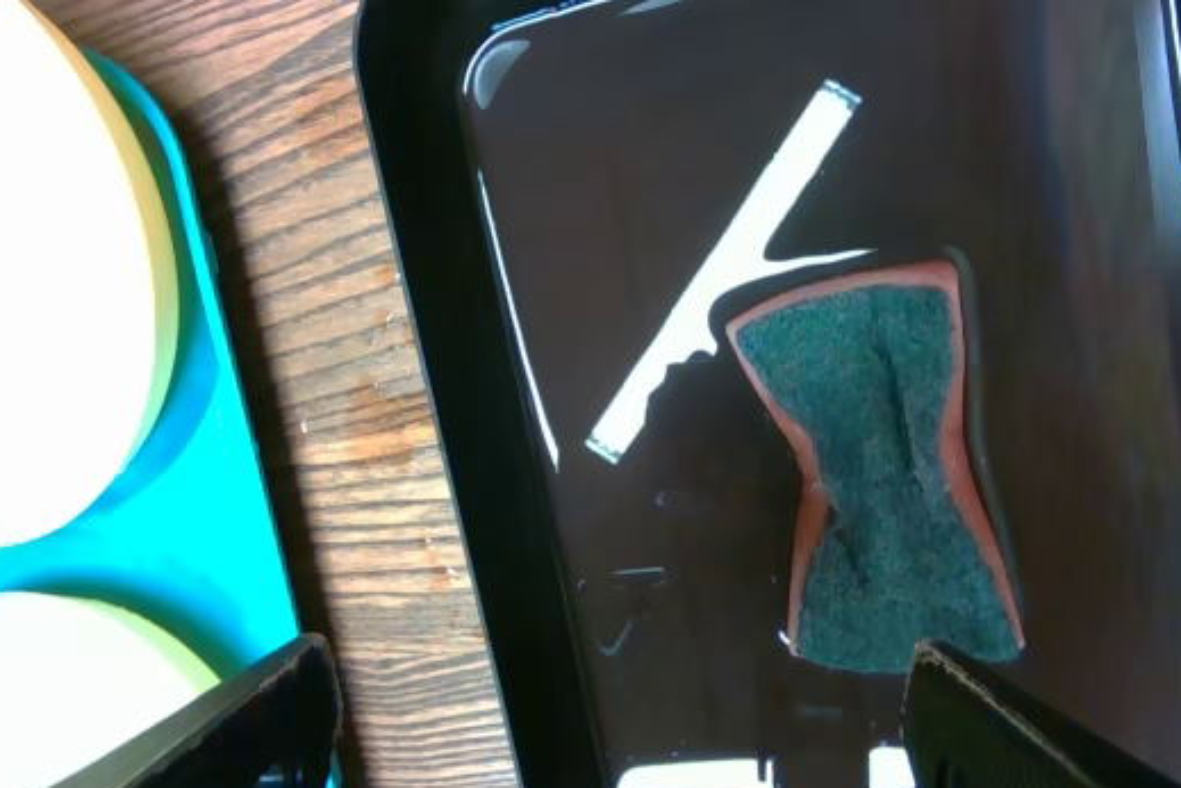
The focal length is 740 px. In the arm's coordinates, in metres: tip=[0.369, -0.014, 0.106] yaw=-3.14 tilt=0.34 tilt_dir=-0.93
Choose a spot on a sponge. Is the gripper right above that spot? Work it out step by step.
Sponge: at (847, 349)
Spot straight below the gripper: (702, 473)
Offset right in the picture ≈ 0.034 m
Offset up in the picture ≈ 0.037 m
Picture right, in the arm's axes = (cos(yaw), sin(yaw)) = (cos(-3.14), sin(-3.14)) = (-1.000, -0.002)
Picture up, in the arm's axes = (-sin(yaw), cos(yaw)) = (0.002, -1.000)
Move = offset right · picture right + offset up · picture up = 0.034 · (-1.000, -0.002) + 0.037 · (0.002, -1.000) = (-0.034, -0.037) m
Target = tip + move = (0.369, -0.014) + (-0.034, -0.037) = (0.335, -0.051) m
Length of the move = √((-0.034)² + (-0.037)²) = 0.050 m
Lined up (within 0.02 m)? 0.050 ≥ 0.02, so no
